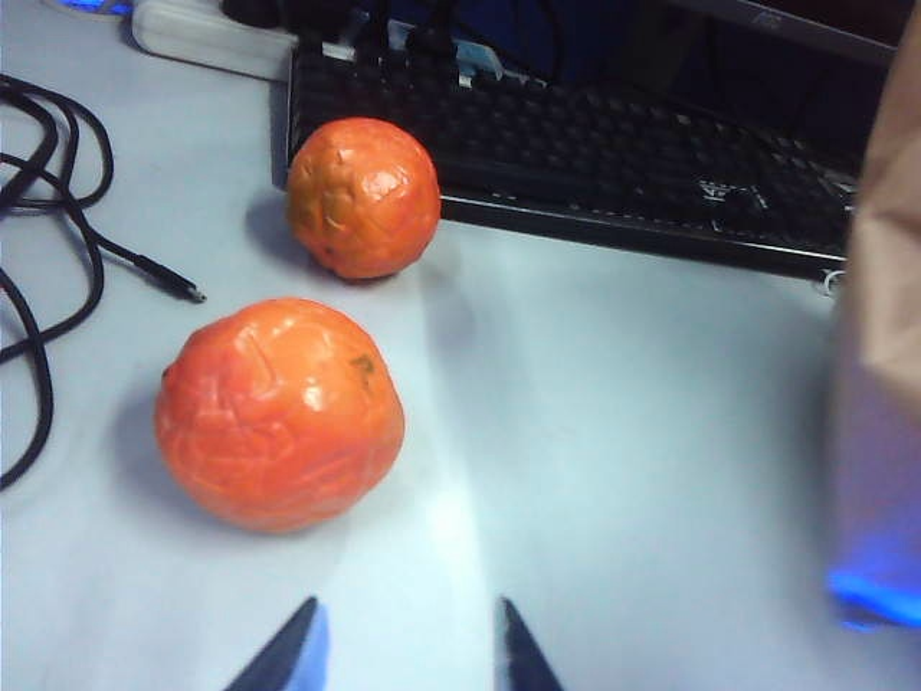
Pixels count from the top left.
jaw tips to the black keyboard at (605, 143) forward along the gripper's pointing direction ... 41.1 centimetres
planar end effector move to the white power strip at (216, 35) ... left: 16.3 centimetres, up: 4.9 centimetres
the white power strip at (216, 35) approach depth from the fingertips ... 41.1 centimetres
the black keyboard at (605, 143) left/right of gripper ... right
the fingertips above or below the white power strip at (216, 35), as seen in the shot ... below
